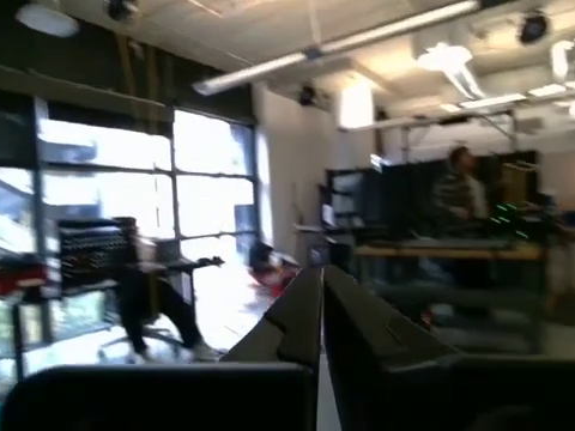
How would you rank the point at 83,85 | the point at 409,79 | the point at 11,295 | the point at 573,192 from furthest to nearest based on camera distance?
the point at 409,79 → the point at 573,192 → the point at 83,85 → the point at 11,295

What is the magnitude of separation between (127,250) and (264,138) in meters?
3.208

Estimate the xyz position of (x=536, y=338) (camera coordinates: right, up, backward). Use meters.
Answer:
(1.706, -0.844, -2.667)

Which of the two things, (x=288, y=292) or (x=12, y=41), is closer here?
(x=288, y=292)

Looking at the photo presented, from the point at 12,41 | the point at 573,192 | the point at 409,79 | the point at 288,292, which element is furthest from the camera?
the point at 409,79

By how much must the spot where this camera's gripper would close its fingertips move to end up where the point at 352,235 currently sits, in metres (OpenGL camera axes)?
(0.617, -0.172, -3.648)

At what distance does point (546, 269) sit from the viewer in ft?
9.126

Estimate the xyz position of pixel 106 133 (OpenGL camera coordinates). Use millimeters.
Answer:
(-1861, 841, -3959)

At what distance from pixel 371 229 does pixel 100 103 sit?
2.937m

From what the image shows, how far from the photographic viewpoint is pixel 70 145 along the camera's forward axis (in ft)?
12.096

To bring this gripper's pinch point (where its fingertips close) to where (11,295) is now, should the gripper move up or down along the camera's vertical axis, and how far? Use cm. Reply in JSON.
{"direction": "down", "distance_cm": 44.9}

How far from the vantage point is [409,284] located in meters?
3.121

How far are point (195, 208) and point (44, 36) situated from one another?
2.338 m

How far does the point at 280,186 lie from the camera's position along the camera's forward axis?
5648 millimetres

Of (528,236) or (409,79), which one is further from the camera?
(409,79)

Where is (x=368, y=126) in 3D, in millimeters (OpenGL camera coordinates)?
(1164, 1284, -5627)

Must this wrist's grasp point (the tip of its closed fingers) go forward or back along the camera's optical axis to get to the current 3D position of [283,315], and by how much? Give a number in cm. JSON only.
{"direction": "back", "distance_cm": 3.5}

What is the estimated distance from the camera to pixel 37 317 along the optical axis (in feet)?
10.813

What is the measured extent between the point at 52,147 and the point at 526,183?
14.521ft

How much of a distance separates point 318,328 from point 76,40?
4.387 meters

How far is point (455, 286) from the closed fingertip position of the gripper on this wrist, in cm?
318.9

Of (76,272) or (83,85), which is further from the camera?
(83,85)

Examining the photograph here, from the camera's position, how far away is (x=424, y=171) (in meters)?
3.532

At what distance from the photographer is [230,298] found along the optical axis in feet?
16.056

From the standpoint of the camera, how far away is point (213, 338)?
3.682 m

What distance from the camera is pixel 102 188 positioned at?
3961 millimetres

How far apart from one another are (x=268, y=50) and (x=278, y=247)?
265.5 cm
